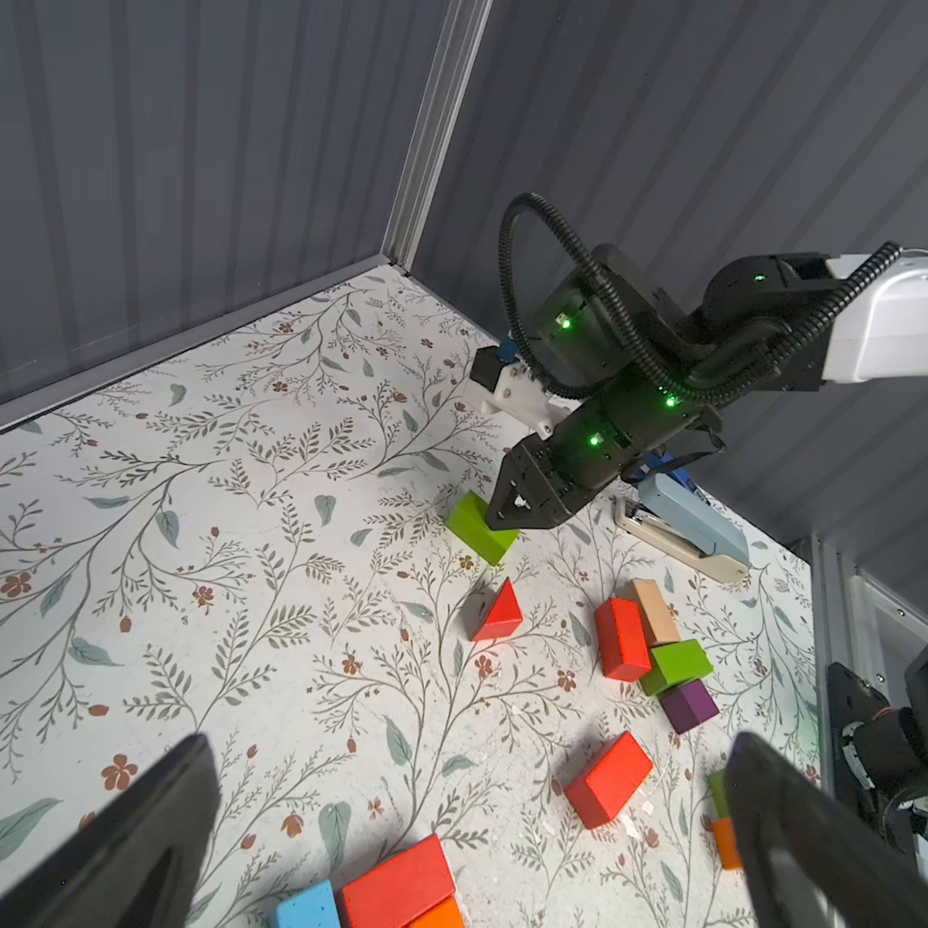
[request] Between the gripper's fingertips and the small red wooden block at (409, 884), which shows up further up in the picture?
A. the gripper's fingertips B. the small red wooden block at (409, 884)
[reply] A
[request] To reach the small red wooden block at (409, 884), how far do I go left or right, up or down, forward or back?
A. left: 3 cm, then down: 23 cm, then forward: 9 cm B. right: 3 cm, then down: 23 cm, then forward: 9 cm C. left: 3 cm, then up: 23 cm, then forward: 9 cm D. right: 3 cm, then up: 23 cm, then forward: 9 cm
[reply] A
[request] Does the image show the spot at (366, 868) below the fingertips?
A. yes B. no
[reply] A
